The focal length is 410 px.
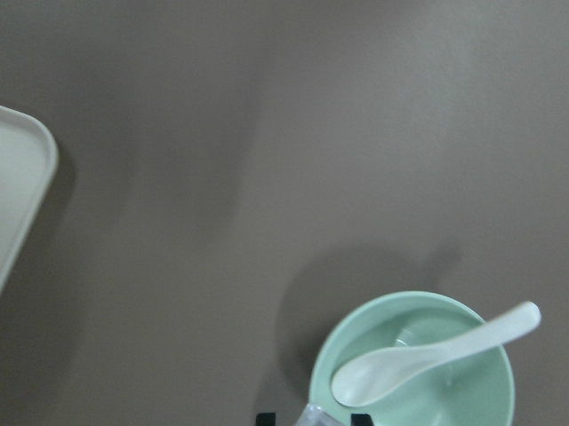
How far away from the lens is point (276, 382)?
308mm

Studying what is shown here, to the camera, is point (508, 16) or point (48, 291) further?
point (508, 16)

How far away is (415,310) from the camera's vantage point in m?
0.291

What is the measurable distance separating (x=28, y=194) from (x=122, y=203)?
0.067 meters

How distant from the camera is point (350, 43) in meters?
0.342

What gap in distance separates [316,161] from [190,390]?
0.197 metres

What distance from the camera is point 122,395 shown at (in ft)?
0.971

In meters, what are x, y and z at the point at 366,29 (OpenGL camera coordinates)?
(0.068, 0.155, -0.345)

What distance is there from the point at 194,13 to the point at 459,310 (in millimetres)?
300

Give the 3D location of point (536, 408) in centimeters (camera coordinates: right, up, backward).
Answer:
(20.0, -15.4, -32.7)

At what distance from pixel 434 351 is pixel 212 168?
205mm

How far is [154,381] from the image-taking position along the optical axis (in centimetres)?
29.9

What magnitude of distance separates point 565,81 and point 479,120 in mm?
91

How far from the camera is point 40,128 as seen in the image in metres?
0.305

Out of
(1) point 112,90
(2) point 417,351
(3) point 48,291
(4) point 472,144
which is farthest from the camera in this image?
(4) point 472,144

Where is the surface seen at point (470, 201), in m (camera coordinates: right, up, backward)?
(0.152, 0.011, -0.339)

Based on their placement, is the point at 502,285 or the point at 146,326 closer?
the point at 146,326

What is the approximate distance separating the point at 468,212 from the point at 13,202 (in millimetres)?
350

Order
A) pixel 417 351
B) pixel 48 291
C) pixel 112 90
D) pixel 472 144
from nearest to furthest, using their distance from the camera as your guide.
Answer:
pixel 417 351
pixel 48 291
pixel 112 90
pixel 472 144

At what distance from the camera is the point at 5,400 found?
0.944 ft

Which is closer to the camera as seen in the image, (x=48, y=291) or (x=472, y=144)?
(x=48, y=291)

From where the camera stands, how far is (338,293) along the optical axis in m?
0.320

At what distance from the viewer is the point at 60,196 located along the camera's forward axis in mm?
307
